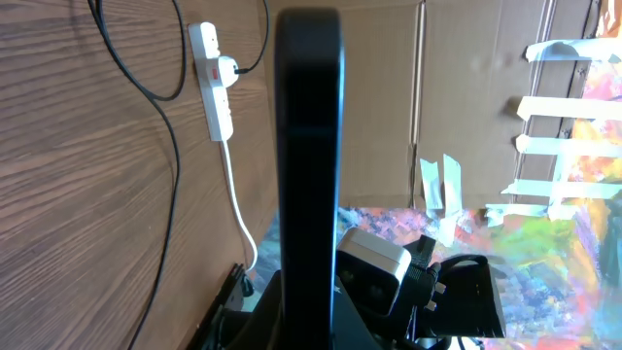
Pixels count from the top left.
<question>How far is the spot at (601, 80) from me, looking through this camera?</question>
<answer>82.1 centimeters</answer>
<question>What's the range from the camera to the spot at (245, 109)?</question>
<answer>77.5 centimeters</answer>
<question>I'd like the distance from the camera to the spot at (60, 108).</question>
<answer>30.0 centimeters</answer>
